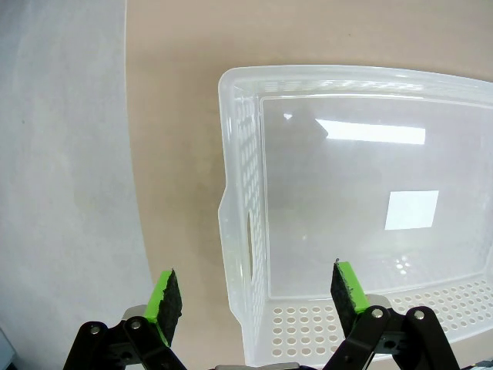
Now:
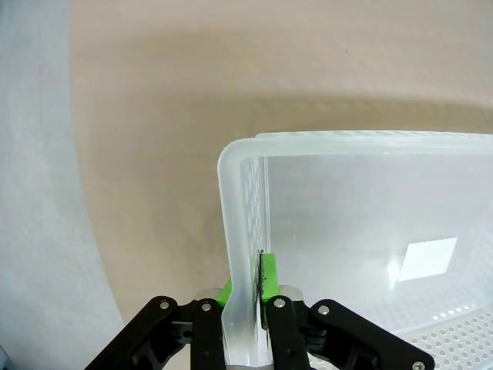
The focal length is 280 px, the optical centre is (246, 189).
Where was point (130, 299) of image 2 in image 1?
[162, 249]
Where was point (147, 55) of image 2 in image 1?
[195, 35]
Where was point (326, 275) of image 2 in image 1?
[338, 223]
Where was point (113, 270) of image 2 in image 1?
[149, 220]
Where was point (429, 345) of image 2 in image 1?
[434, 302]
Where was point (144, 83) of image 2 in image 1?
[192, 56]
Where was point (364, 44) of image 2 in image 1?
[363, 29]
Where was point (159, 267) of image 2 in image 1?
[192, 215]
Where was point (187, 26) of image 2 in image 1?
[227, 14]
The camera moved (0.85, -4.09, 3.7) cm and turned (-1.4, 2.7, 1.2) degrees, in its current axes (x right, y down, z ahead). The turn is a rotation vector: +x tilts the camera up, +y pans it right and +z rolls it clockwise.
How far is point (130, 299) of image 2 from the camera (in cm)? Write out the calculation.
Same point in image 1: (162, 249)
Lens distortion: too large to triangulate
Estimated depth ≈ 21.1 cm
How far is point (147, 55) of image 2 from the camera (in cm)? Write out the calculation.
Same point in image 1: (195, 35)
Lens distortion: too large to triangulate
Estimated depth ≈ 14.3 cm
